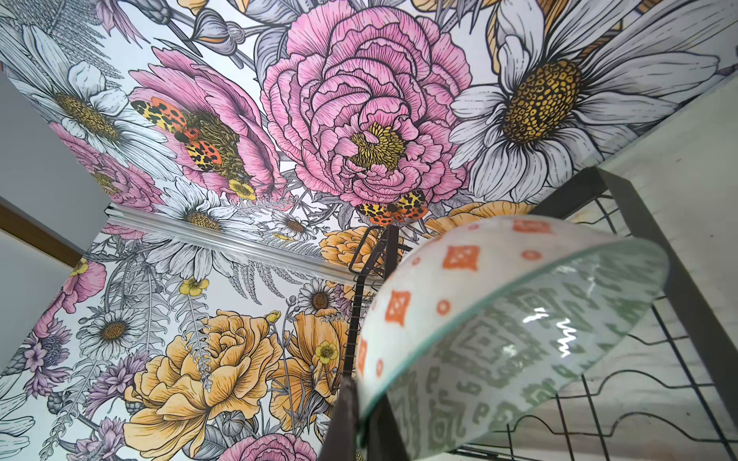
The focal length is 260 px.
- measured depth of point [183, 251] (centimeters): 75.5
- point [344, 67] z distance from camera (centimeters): 33.7
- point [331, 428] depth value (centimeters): 6.9
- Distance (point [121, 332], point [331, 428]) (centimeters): 83.7
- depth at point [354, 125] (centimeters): 40.3
